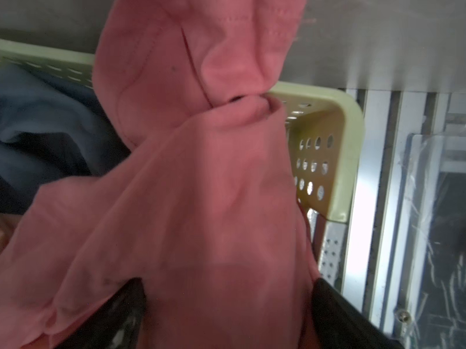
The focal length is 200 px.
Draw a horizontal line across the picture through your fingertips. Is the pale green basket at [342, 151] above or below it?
Above

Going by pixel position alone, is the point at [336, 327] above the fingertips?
No

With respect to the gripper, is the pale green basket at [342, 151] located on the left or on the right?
Right

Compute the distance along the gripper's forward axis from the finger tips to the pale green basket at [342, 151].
Roughly 3.7 cm

